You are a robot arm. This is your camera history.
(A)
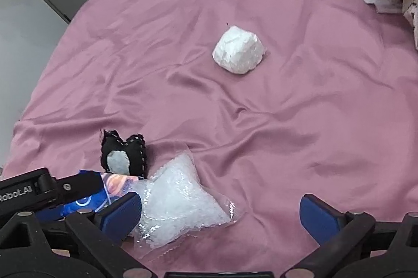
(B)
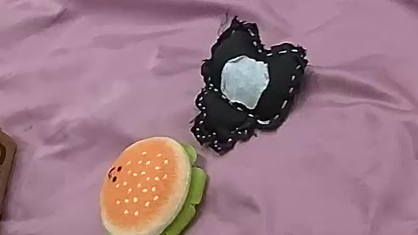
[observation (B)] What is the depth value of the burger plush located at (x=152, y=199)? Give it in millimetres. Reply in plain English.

Looks like 248 mm.

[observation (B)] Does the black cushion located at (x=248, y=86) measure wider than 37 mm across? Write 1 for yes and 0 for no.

1

